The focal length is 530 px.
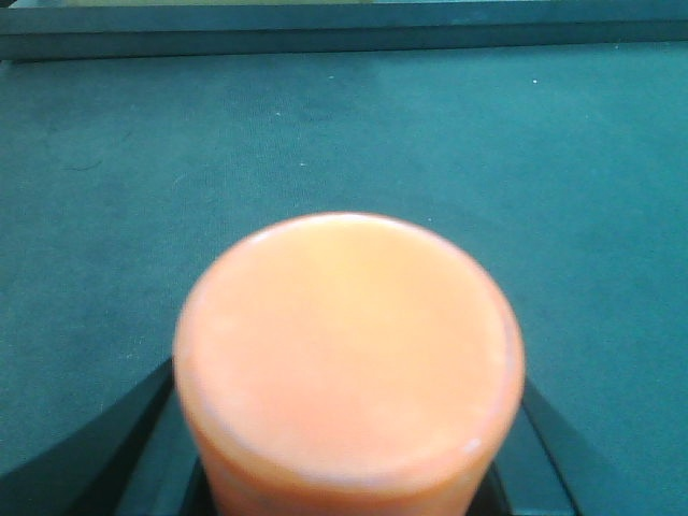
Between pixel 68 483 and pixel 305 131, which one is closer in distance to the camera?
pixel 68 483

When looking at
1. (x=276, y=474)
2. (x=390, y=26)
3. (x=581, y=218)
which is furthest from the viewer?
(x=390, y=26)

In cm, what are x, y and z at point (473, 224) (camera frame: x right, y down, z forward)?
(15.5, -1.5, 58.6)

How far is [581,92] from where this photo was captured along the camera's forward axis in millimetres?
790

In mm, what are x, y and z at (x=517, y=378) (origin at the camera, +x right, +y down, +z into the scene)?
(26, 20, 76)

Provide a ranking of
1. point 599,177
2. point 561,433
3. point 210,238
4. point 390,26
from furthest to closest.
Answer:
point 390,26 → point 599,177 → point 210,238 → point 561,433

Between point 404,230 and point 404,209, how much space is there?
0.509 meters

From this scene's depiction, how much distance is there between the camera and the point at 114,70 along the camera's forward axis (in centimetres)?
79.1

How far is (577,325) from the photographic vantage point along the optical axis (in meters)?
0.493

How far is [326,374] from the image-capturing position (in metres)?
0.074

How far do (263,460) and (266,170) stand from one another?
0.587 m

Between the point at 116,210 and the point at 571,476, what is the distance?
57.5cm

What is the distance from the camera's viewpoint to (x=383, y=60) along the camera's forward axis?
33.09 inches

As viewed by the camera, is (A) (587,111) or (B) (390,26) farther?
(B) (390,26)

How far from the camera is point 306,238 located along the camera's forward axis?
0.094 m

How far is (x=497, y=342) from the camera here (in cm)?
7.9

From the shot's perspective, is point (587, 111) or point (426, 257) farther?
point (587, 111)

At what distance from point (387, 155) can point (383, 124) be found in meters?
0.068

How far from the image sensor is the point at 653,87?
2.661 ft

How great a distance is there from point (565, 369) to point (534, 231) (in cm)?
17.2

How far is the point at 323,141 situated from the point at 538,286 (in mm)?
318

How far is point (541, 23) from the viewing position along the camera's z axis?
881mm

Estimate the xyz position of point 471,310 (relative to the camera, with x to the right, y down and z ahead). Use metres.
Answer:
(0.022, 0.011, 0.084)
